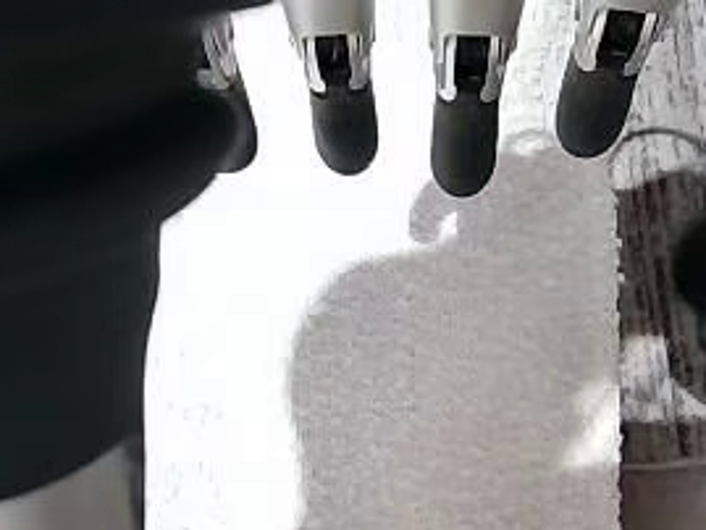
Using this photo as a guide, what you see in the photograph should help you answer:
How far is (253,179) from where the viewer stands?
33.0 cm

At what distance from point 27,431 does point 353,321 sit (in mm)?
274

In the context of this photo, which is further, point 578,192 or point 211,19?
point 578,192

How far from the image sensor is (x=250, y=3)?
0.260ft

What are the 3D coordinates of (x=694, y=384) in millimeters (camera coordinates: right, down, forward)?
(239, 84, 571)

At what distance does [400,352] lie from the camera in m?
0.351

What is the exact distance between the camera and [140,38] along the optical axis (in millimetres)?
69

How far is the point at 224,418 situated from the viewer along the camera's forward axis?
328 millimetres

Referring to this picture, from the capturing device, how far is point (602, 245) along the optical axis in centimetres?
39.2

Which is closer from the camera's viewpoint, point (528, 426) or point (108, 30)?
point (108, 30)

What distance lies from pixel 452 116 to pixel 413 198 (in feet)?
0.552

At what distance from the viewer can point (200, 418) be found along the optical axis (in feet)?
1.068

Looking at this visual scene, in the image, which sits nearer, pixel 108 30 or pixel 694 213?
pixel 108 30

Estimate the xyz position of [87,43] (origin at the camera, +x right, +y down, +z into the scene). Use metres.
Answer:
(-0.020, -0.017, 0.066)

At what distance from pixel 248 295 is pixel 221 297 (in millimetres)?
11

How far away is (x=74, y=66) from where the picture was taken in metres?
0.066

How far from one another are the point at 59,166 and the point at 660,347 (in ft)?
1.852

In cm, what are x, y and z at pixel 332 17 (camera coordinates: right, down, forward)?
(-0.4, -4.5, 15.9)

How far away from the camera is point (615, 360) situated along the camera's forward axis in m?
0.393

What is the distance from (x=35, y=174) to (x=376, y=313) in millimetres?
285

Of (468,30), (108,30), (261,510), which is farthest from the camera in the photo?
(261,510)

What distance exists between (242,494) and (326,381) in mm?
58

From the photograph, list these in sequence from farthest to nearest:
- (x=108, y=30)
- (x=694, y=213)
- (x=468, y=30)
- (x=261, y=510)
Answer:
(x=694, y=213) → (x=261, y=510) → (x=468, y=30) → (x=108, y=30)
